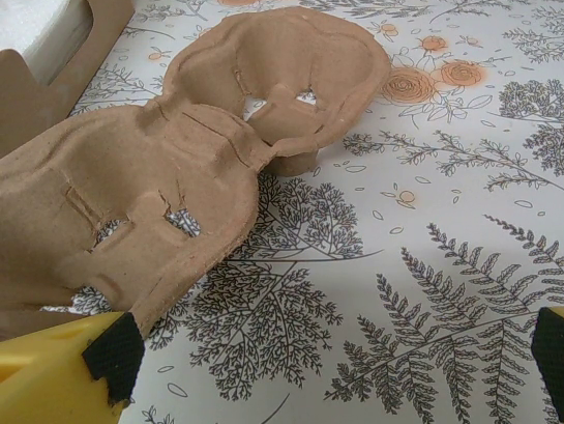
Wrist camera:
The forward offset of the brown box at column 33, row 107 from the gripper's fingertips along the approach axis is 14.4cm.
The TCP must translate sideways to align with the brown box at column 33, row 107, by 16.4cm left.
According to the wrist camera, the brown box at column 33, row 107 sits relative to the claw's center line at 1.3cm up.
